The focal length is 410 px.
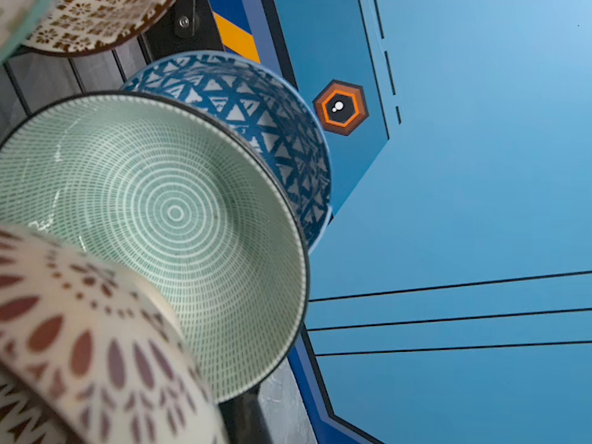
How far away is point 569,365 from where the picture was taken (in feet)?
1.482

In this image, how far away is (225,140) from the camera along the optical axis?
0.404 ft

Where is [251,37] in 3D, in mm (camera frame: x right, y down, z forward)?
(-40, -149, 340)

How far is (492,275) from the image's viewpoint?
1.371ft

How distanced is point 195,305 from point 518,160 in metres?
0.307

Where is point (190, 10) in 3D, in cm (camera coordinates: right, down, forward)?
(-5.8, -10.9, 21.1)

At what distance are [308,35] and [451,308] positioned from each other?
0.919ft

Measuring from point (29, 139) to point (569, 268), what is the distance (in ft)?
1.404

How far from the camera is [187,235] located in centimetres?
15.6

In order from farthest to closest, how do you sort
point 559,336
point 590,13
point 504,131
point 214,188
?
point 559,336 > point 504,131 > point 590,13 > point 214,188

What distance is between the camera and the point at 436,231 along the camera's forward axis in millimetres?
405

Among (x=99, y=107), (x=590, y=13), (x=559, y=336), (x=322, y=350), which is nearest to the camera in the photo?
(x=99, y=107)

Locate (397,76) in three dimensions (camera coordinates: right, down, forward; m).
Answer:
(0.079, -0.112, 0.345)

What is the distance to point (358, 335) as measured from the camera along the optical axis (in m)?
0.477

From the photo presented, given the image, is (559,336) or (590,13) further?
(559,336)

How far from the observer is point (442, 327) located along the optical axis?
0.454 meters

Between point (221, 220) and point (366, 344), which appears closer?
point (221, 220)

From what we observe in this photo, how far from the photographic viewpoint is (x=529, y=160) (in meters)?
0.364

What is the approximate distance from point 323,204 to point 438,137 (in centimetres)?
20.6

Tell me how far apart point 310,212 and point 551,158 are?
0.833ft

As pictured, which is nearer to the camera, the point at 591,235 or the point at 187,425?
the point at 187,425

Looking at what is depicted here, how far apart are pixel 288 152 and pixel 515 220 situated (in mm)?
270

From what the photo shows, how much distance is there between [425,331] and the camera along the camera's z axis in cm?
46.1
